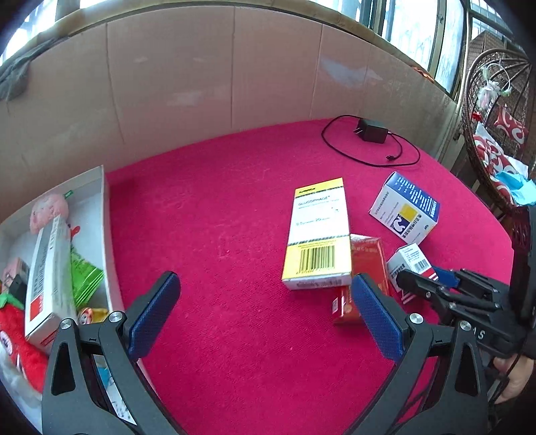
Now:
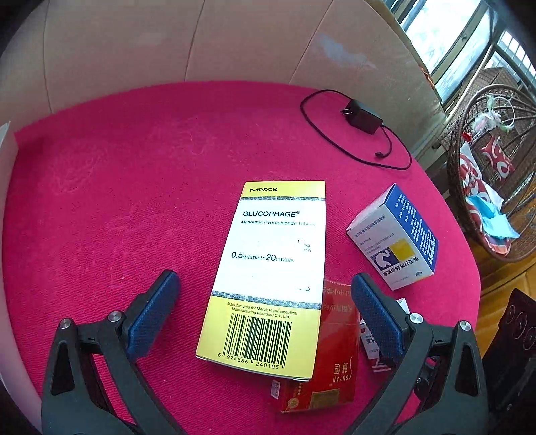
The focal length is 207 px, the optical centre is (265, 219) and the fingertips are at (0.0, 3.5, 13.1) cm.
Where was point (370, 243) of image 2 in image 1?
[386, 215]
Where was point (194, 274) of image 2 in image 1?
[275, 243]
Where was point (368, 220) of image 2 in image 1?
[379, 199]
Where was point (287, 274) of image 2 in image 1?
[328, 225]
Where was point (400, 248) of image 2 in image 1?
[406, 212]
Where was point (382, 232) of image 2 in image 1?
[391, 204]
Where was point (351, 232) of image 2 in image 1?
[372, 212]
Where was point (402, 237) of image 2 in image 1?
[404, 202]
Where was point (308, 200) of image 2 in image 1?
[333, 189]
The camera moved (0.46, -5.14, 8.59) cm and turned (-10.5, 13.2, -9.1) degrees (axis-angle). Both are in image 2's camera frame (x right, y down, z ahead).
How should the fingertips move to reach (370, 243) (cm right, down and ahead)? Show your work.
In image 1: (386, 215)
Lens distortion: large, but it has little effect on this depth
Without the rotation = (386, 215) rotated by (10.5, -13.2, 9.1) degrees = (332, 193)
Shift in y = 193 - 243 = -50 px
Pixels from centre = 193 - 219 = -26 px
Depth = (focal length · move down - pixels from centre · move ahead) / shift = (207 · (-5.14) - (-26) · 8.59) / (-50) = (-1063.98 - (-223.34)) / (-50) = -840.64 / (-50) = 16.8 cm
Right of the camera ≈ 9.5 cm
Down from the camera ≈ 2.1 cm
Offset = (right, down, depth) - fingertips = (9.5, 2.1, 16.8) - (0.0, 3.5, 13.1) = (9.5, -1.4, 3.7) cm
Between the fingers? no
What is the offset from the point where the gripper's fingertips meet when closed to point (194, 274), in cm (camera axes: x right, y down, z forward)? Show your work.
In image 1: (275, 243)
Lens distortion: small
Without the rotation = (275, 243) rotated by (10.5, -13.2, 9.1) degrees = (226, 202)
Shift in y = 202 - 274 = -72 px
Pixels from centre = 202 - 219 = -17 px
Depth = (focal length · move down - pixels from centre · move ahead) / shift = (207 · (-5.14) - (-17) · 8.59) / (-72) = (-1063.98 - (-146.03)) / (-72) = -917.95 / (-72) = 12.7 cm
Right of the camera ≈ -4.6 cm
Down from the camera ≈ 3.6 cm
Offset = (right, down, depth) - fingertips = (-4.6, 3.6, 12.7) - (0.0, 3.5, 13.1) = (-4.6, 0.1, -0.4) cm
Between the fingers? maybe
